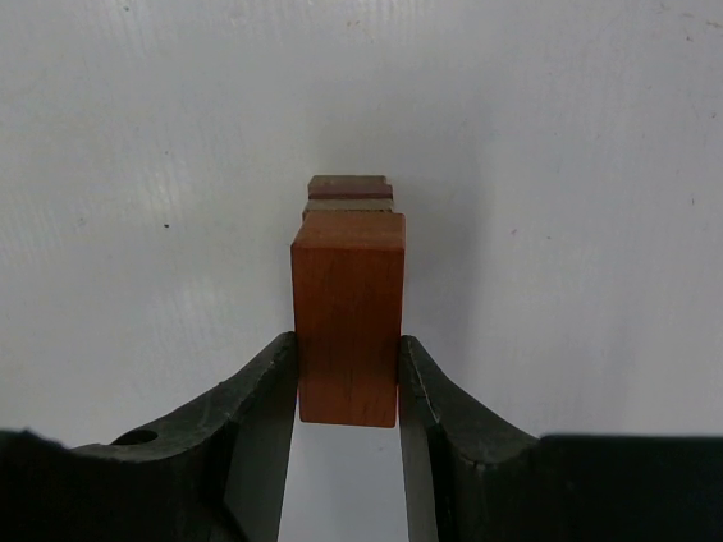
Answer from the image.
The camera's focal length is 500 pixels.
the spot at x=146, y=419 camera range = 26.1 centimetres
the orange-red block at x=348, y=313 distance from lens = 14.3 centimetres
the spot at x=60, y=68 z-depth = 19.1 centimetres
